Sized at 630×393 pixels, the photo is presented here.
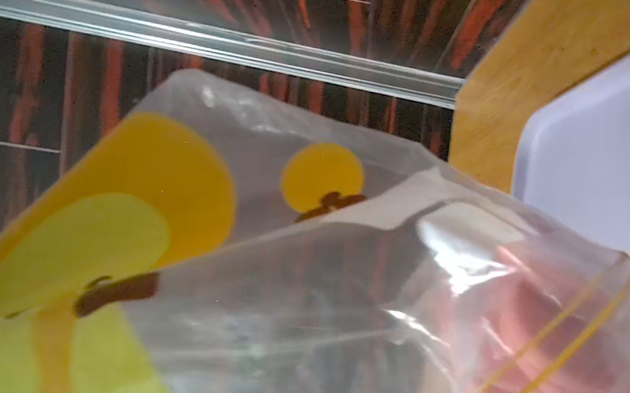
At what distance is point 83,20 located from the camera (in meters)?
0.86

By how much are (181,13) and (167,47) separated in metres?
0.10

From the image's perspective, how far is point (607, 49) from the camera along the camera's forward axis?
0.848ft

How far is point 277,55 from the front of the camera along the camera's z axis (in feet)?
2.70

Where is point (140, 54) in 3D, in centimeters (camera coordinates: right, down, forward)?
(-26.3, -20.4, 86.8)

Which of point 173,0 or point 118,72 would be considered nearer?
point 173,0

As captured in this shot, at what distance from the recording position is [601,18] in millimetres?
273

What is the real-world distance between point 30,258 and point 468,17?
0.54 meters

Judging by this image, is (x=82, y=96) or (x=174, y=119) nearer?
(x=174, y=119)

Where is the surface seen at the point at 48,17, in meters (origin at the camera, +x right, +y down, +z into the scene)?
(-0.385, -0.243, 0.868)

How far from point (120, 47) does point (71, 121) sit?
0.14 metres

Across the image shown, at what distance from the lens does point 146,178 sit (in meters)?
0.16

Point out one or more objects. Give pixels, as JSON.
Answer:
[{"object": "clear ziploc bag", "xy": [317, 325]}]

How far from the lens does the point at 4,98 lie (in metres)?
0.88

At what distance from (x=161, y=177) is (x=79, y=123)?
782 mm

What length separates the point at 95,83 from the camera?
87.0cm

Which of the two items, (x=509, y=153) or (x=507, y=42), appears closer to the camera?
(x=509, y=153)

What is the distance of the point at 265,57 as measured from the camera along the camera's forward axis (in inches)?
32.73
